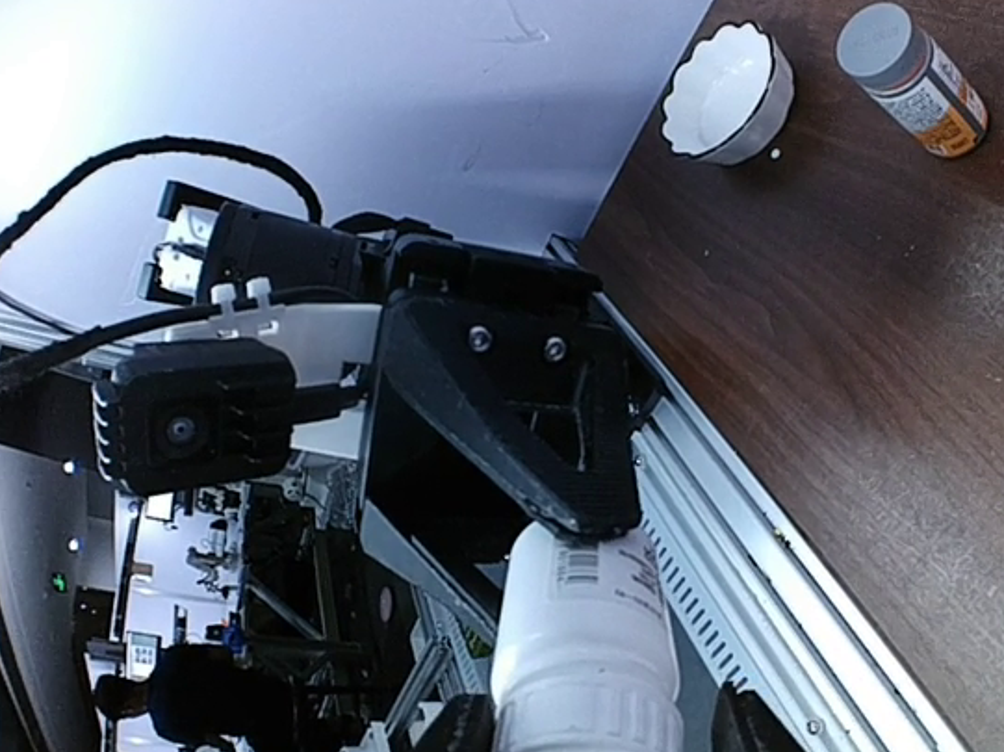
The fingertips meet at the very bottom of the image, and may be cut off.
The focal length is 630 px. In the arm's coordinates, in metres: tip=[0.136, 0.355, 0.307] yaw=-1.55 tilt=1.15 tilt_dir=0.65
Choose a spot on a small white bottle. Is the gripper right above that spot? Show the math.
Small white bottle: pixel (587, 667)
Going straight down, the gripper lands at: (604, 722)
Offset right in the image ≈ 0.005 m, after correcting for the viewing angle (in raw pixels, the point is left of the landing spot)
Offset up in the image ≈ 0.009 m
Image right, in the arm's axes = (cos(yaw), sin(yaw)) = (cos(-1.55), sin(-1.55)) = (0.021, -1.000)
Image up, in the arm's axes = (-sin(yaw), cos(yaw)) = (1.000, 0.021)
Move = offset right × image right + offset up × image up = 0.005 × (0.021, -1.000) + 0.009 × (1.000, 0.021) = (0.009, -0.005) m
Goal = tip + move = (0.136, 0.355) + (0.009, -0.005) = (0.145, 0.350) m
Distance to move = √(0.009² + (-0.005)²) = 0.010 m
Lined up (within 0.02 m)? 0.010 < 0.02, so yes
